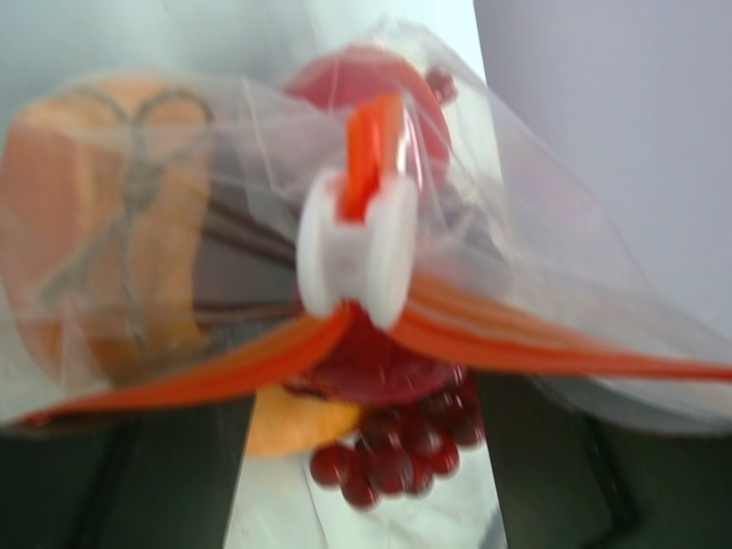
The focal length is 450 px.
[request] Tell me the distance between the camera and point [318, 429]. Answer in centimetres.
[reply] 18.6 cm.
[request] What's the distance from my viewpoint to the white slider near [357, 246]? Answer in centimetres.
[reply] 8.4 cm.
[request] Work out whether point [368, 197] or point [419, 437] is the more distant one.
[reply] Point [419, 437].
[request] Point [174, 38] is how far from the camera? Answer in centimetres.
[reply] 15.9 cm.
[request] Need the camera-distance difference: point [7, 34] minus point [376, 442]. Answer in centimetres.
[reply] -8.0 cm.
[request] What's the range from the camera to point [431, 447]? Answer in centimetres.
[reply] 20.2 cm.
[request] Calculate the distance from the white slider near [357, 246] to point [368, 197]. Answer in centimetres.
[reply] 1.1 cm.
